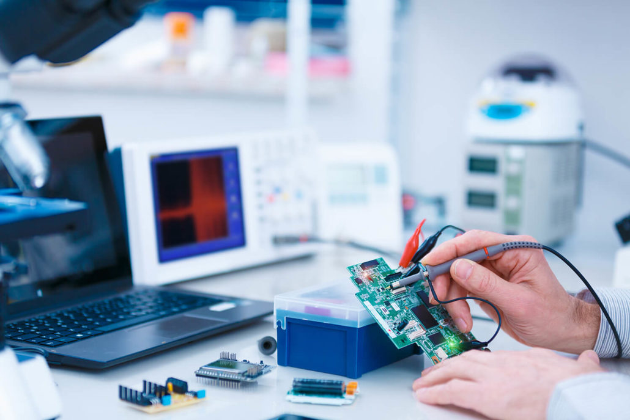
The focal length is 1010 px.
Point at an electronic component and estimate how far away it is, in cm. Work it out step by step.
Pixel: (410, 313)
Edge pixels: (348, 268), (461, 353)
Size in the image = √((461 − 348)² + (353 − 268)²) = 141 px
Actual size ≈ 13.7 cm
Distance from the camera = focal length × actual size / size in the image = 1010 × 13.7 / 141 = 98.1 cm
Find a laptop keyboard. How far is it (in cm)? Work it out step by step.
Pixel: (103, 316)
Edge pixels: (4, 335), (218, 299)
Size in the image = √((218 − 4)² + (335 − 299)²) = 217 px
Actual size ≈ 23.6 cm
Distance from the camera = focal length × actual size / size in the image = 1010 × 23.6 / 217 = 109.8 cm
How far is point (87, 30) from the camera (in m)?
0.803
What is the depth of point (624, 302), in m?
1.050
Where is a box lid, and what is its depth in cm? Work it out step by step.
Pixel: (322, 305)
Edge pixels: (273, 304), (364, 308)
Size in the image = √((364 − 273)² + (308 − 304)²) = 91 px
Actual size ≈ 8.9 cm
Distance from the camera = focal length × actual size / size in the image = 1010 × 8.9 / 91 = 98.8 cm
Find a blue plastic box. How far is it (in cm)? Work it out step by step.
Pixel: (331, 332)
Edge pixels: (274, 312), (419, 353)
Size in the image = √((419 − 274)² + (353 − 312)²) = 151 px
Actual size ≈ 14.6 cm
Distance from the camera = focal length × actual size / size in the image = 1010 × 14.6 / 151 = 97.7 cm
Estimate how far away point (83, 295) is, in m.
1.187
